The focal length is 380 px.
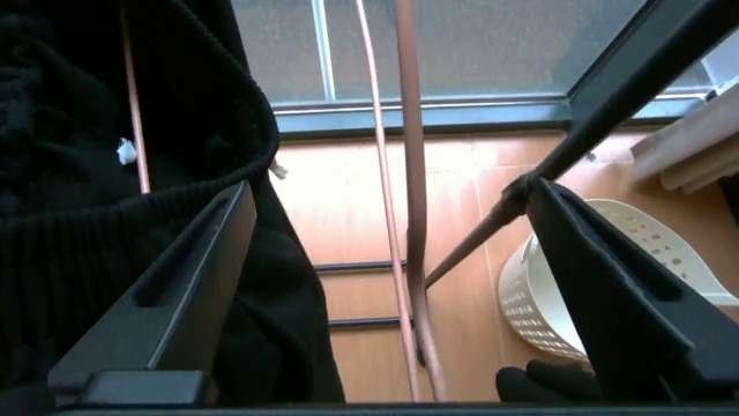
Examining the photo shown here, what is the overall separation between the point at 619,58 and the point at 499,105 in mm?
367

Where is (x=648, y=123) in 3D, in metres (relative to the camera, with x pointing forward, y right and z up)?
(1.280, 0.976, 0.303)

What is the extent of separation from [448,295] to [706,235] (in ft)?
2.759

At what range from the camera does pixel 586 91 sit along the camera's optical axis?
1.212 m

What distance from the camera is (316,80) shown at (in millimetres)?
1236

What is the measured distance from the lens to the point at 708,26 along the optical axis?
158 millimetres

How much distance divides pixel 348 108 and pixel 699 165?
3.505 feet

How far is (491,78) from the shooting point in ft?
4.082

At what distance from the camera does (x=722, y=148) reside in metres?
0.978

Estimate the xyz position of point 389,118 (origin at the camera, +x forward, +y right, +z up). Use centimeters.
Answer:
(129.1, 7.9, 31.7)

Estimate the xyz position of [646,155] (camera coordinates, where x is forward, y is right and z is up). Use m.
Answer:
(1.148, 0.867, 0.171)

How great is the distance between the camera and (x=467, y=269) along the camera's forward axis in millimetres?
1137

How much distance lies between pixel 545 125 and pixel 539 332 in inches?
29.51

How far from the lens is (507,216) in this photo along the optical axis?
1.251 ft

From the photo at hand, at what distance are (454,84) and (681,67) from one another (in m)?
1.162

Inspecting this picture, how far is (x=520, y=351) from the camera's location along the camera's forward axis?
3.419ft

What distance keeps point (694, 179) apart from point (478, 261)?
27.88 inches

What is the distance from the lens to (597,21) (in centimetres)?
101.8
